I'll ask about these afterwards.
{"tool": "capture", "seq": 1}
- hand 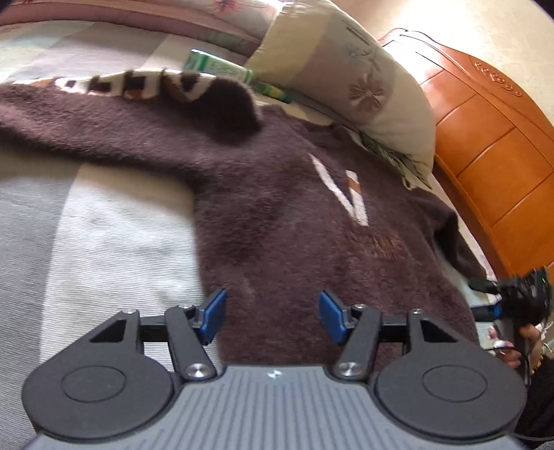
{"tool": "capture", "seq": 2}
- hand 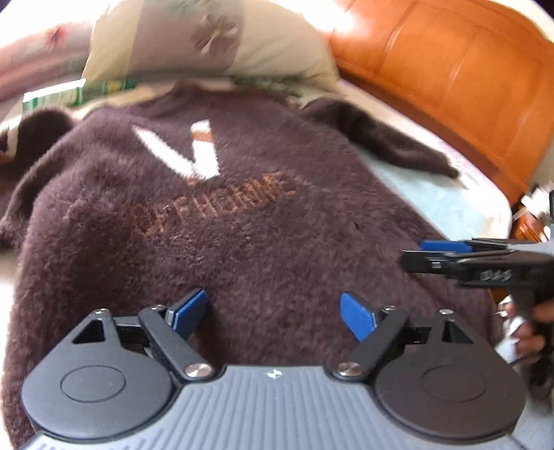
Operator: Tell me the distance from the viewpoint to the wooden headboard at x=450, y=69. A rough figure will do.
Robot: ~0.54 m
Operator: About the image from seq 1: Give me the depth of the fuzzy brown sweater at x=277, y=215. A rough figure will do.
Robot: ~0.24 m
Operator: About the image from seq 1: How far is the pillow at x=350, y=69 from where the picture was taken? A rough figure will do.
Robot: ~0.51 m
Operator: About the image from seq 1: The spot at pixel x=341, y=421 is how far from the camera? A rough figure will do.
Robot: ~0.04 m
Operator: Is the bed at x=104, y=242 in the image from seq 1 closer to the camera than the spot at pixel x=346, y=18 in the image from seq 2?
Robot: yes
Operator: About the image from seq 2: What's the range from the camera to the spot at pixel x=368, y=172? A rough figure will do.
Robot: ~0.31 m
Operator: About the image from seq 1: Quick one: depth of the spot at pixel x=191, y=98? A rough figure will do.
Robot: ~0.28 m
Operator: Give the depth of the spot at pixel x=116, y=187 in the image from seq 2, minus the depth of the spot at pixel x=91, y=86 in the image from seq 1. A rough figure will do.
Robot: -0.05 m
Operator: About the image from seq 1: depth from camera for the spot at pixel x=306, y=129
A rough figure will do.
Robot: ~0.42 m
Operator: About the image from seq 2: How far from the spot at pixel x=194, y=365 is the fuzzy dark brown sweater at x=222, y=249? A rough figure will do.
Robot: ~0.12 m
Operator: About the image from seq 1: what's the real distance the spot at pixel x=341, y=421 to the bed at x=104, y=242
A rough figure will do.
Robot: ~0.18 m
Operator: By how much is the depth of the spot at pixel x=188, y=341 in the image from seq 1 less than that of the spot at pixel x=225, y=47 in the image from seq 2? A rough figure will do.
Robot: 0.38 m
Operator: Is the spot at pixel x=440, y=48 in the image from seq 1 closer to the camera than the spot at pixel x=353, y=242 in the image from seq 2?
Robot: no
